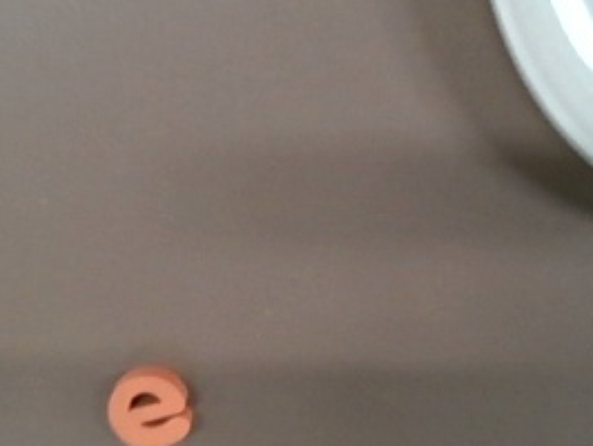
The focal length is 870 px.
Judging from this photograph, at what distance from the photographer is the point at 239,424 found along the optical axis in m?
0.28

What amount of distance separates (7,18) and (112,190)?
60mm

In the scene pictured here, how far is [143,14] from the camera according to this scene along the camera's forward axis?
251 millimetres

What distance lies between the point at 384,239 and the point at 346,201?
0.056ft

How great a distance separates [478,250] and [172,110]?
104mm

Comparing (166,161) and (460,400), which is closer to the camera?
(166,161)

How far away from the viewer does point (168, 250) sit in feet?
0.88

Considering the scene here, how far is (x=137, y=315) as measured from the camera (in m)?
0.27

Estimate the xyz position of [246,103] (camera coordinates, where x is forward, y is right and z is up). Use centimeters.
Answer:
(25.8, -1.5, 3.6)

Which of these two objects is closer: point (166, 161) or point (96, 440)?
point (166, 161)

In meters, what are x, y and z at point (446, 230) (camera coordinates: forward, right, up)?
(0.270, 0.046, -0.002)

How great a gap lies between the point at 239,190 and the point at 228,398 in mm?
69

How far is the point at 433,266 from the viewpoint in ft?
0.90

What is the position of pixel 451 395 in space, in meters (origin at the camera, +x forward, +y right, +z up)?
(0.284, 0.050, -0.056)

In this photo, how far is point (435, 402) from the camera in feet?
0.93

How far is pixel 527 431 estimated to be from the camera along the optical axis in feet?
0.94

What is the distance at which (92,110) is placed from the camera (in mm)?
257

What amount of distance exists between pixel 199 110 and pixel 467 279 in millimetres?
99

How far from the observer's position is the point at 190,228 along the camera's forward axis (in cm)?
26.7

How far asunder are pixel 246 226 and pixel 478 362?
0.284 feet
